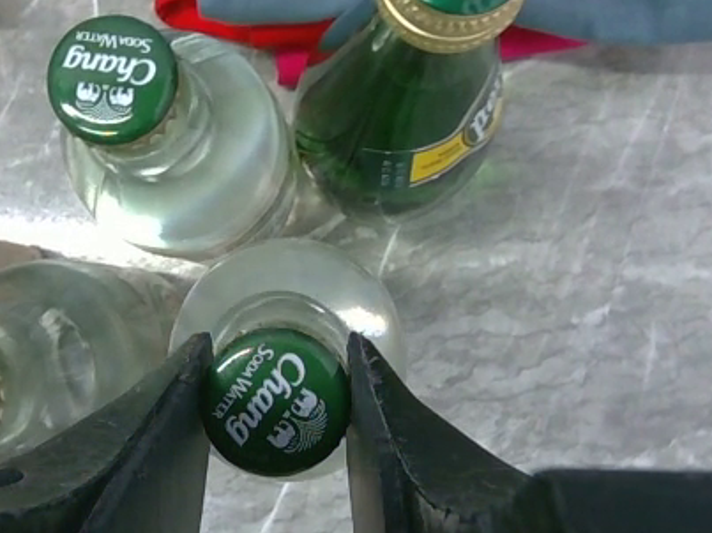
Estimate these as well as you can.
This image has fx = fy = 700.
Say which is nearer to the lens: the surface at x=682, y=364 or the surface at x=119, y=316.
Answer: the surface at x=119, y=316
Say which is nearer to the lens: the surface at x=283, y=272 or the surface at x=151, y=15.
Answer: the surface at x=283, y=272
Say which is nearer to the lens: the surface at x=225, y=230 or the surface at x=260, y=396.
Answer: the surface at x=260, y=396
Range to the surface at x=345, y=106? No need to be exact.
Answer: approximately 7 inches
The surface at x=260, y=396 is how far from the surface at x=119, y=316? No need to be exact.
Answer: approximately 4 inches
